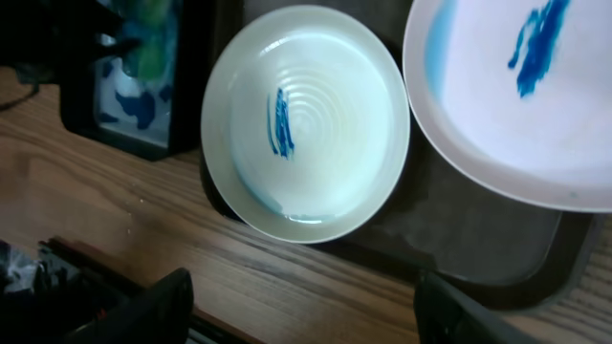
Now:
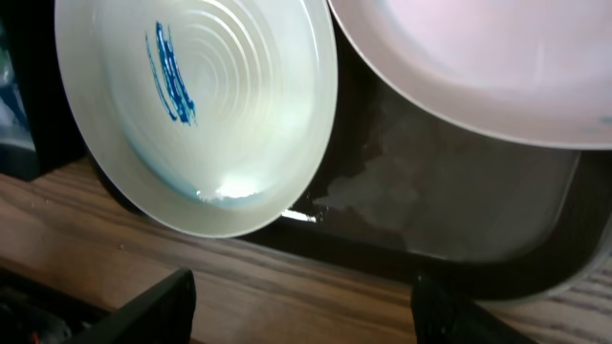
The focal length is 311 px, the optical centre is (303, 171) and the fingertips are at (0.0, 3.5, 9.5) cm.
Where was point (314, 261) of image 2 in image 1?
[367, 269]
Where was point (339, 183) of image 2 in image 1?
[393, 216]
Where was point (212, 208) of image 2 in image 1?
[291, 221]
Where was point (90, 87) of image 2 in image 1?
[216, 124]
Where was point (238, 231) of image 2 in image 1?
[309, 240]
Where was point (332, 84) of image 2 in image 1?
[401, 148]
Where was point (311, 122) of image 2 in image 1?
[380, 172]
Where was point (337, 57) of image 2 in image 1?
[409, 133]
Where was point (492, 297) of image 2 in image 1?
[494, 307]
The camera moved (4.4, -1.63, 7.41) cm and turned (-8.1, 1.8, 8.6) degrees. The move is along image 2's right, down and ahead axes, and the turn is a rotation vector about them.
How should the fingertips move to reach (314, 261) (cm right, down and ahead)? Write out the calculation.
Same point in image 1: (367, 269)
Lens distortion: small
Corrected for the turn = (367, 269) rotated by (8.1, -1.8, -8.6) degrees = (365, 213)
Parallax in x = 365 - 314 = 51 px
Pixels from centre = 365 - 303 = 62 px
Depth = (focal length * move right - pixels from centre * move ahead) / parallax = (311 * 4.4 - 62 * 7.41) / 51 = (1368.4 - 459.42) / 51 = 908.98 / 51 = 17.8 cm
Right of the camera = (x - centre x) * depth / focal length = (314 - 303) * 17.8 / 311 = 0.6 cm
Down from the camera = (y - centre y) * depth / focal length = (261 - 171) * 17.8 / 311 = 5.2 cm
From the fingertips = (right, down, depth) - fingertips = (0.6, 5.2, 17.8) - (0.0, 3.5, 9.5) = (0.6, 1.7, 8.3) cm
Would the fingertips close on that exact spot? no
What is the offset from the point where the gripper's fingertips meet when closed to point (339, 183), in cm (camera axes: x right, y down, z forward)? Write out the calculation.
Same point in image 1: (393, 216)
Lens distortion: small
Corrected for the turn = (393, 216) rotated by (8.1, -1.8, -8.6) degrees = (384, 159)
Parallax in x = 384 - 339 = 45 px
Pixels from centre = 384 - 303 = 81 px
Depth = (focal length * move right - pixels from centre * move ahead) / parallax = (311 * 4.4 - 81 * 7.41) / 45 = (1368.4 - 600.21) / 45 = 768.19 / 45 = 17.1 cm
Right of the camera = (x - centre x) * depth / focal length = (339 - 303) * 17.1 / 311 = 2.0 cm
Down from the camera = (y - centre y) * depth / focal length = (183 - 171) * 17.1 / 311 = 0.7 cm
From the fingertips = (right, down, depth) - fingertips = (2.0, 0.7, 17.1) - (0.0, 3.5, 9.5) = (2.0, -2.8, 7.6) cm
Would the fingertips close on that exact spot? no
